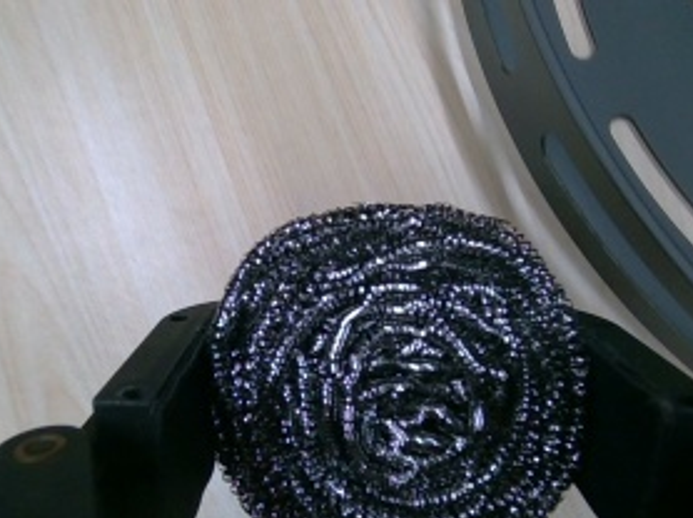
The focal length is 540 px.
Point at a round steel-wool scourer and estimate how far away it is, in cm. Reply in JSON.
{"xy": [400, 364], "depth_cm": 6.4}
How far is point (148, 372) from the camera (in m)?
0.072
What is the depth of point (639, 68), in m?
0.166
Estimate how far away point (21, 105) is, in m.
0.177
